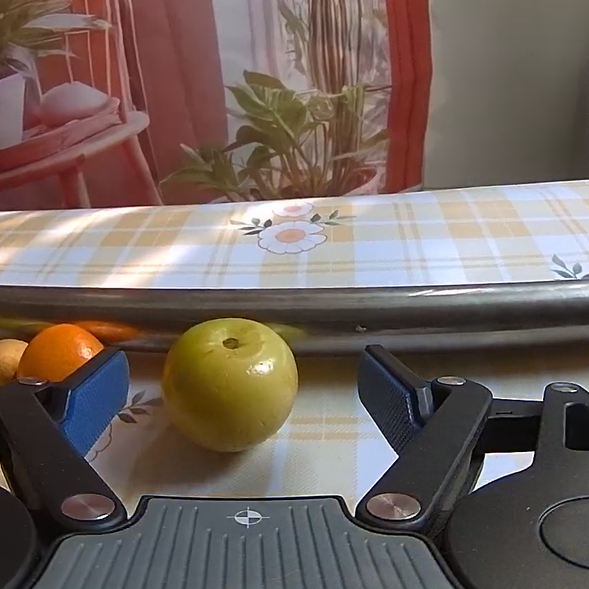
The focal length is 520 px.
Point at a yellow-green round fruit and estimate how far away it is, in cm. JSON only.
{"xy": [229, 376], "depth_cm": 15.5}
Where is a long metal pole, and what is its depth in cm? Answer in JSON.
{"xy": [464, 316], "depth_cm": 18.1}
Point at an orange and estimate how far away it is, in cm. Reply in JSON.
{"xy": [58, 350], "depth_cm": 18.4}
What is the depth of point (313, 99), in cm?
73.4
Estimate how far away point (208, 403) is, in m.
0.15
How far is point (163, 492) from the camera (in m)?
0.16
